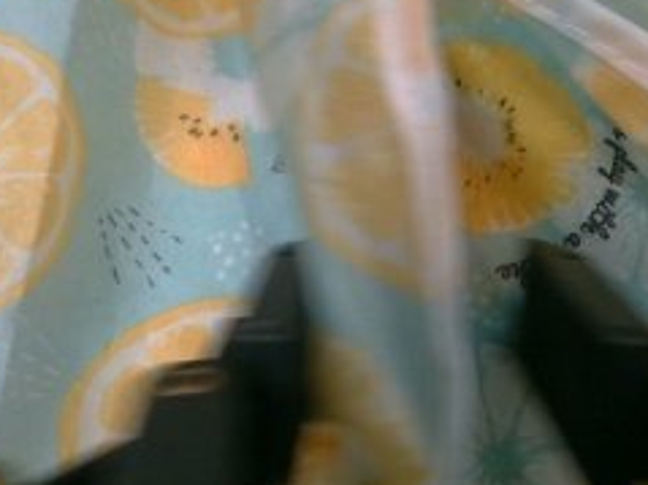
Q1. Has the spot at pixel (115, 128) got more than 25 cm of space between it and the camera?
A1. No.

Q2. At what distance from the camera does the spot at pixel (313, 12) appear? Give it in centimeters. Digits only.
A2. 13.1

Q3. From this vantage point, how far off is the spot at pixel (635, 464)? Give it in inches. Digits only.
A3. 3.0

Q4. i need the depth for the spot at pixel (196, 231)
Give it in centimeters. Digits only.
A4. 13.8

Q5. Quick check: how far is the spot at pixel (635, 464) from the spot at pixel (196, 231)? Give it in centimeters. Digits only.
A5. 10.0

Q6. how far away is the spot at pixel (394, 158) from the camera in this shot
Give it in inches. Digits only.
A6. 4.2

